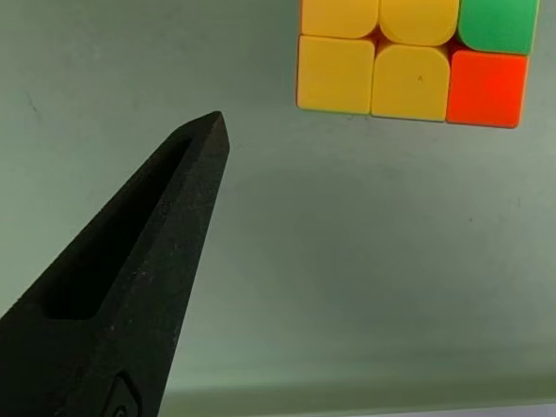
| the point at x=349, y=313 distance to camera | 23 cm. |
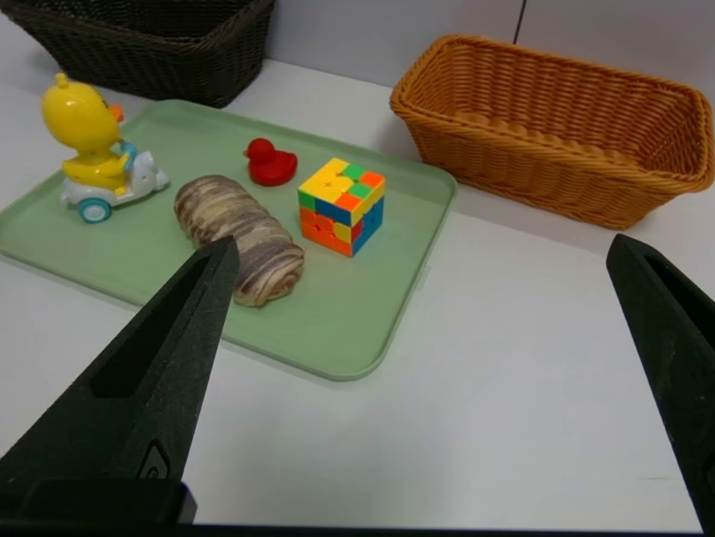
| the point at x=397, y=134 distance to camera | 57 cm. |
